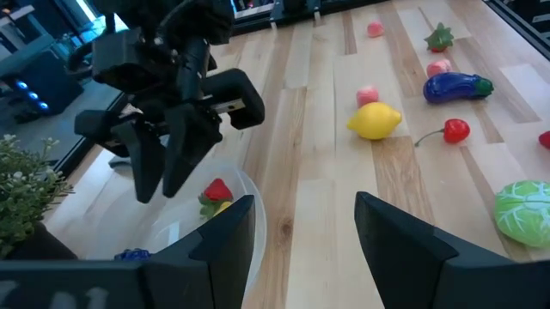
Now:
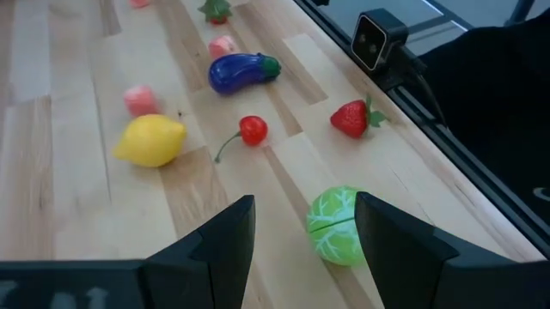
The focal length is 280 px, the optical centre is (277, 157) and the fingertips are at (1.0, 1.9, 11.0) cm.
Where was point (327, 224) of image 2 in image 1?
[518, 201]
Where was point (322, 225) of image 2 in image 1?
[512, 201]
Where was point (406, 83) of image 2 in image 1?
out of view
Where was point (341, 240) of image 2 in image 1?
[529, 215]
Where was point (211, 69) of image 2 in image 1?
[428, 81]
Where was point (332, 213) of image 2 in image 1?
[524, 194]
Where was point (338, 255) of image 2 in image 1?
[522, 227]
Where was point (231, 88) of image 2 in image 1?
[441, 99]
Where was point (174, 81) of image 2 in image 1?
[392, 89]
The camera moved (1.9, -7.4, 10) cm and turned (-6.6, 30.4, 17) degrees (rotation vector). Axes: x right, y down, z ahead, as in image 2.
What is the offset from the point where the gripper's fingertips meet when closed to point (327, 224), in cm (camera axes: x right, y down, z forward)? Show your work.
Match in image 1: (518, 201)
Lens distortion: small
Without the rotation = (518, 201) rotated by (6.6, -30.4, -17) degrees = (327, 125)
Shift in y = 125 - 224 = -99 px
Pixels from centre = 125 - 157 = -32 px
Depth = (focal length × move down - pixels from centre × move ahead) / shift = (280 × (-7.4) - (-32) × 10) / (-99) = (-2072 - (-320)) / (-99) = -1752 / (-99) = 17.7 cm
Right of the camera = (x - centre x) × depth / focal length = (327 - 277) × 17.7 / 280 = 3.2 cm
Down from the camera = (y - centre y) × depth / focal length = (224 - 157) × 17.7 / 280 = 4.2 cm
Offset = (right, down, depth) - fingertips = (3.2, 4.2, 17.7) - (1.0, 1.9, 11.0) = (2.2, 2.3, 6.7) cm
Between the fingers? no
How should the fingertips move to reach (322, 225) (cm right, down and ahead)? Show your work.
Match in image 1: (512, 201)
Lens distortion: small
Without the rotation = (512, 201) rotated by (6.6, -30.4, -17) degrees = (324, 126)
Shift in y = 126 - 225 = -99 px
Pixels from centre = 126 - 157 = -31 px
Depth = (focal length × move down - pixels from centre × move ahead) / shift = (280 × (-7.4) - (-31) × 10) / (-99) = (-2072 - (-310)) / (-99) = -1762 / (-99) = 17.8 cm
Right of the camera = (x - centre x) × depth / focal length = (322 - 277) × 17.8 / 280 = 2.9 cm
Down from the camera = (y - centre y) × depth / focal length = (225 - 157) × 17.8 / 280 = 4.3 cm
Offset = (right, down, depth) - fingertips = (2.9, 4.3, 17.8) - (1.0, 1.9, 11.0) = (1.9, 2.4, 6.8) cm
Between the fingers? no
